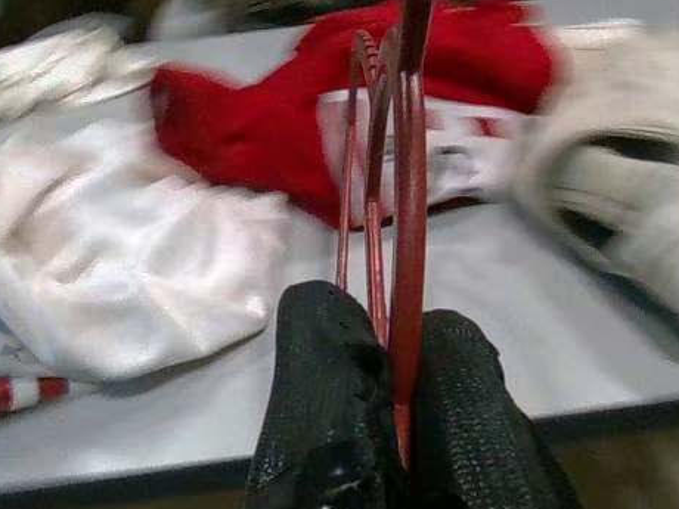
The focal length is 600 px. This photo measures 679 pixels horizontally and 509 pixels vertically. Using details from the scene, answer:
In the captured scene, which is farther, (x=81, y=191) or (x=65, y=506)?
(x=81, y=191)

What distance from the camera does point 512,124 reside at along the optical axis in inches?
13.08

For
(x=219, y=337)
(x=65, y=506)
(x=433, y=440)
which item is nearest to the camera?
(x=433, y=440)

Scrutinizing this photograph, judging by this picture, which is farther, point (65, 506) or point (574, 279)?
point (574, 279)

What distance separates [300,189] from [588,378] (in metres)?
0.18

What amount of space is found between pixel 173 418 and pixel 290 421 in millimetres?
165

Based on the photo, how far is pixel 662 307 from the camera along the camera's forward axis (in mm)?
237

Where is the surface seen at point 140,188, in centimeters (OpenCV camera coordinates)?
(-10.1, -3.3, 30.3)

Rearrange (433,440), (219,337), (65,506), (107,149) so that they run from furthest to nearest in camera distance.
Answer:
(107,149) → (219,337) → (65,506) → (433,440)

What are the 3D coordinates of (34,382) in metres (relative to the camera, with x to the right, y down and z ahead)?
(-0.117, 0.049, 0.226)

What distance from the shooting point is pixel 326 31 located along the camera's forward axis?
36.0cm

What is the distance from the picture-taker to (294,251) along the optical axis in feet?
0.99

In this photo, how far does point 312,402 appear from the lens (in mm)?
64

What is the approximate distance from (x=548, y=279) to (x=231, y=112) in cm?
20.8

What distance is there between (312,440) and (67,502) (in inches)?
6.90

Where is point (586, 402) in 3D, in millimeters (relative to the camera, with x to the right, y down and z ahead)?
(84, 50, 202)

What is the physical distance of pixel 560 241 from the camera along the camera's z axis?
0.29m

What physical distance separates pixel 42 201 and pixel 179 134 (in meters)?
0.10

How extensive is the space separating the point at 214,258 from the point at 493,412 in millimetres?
230

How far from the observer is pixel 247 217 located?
31.6 centimetres

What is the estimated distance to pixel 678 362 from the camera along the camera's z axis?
213mm

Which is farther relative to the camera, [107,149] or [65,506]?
[107,149]

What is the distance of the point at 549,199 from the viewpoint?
0.928 ft
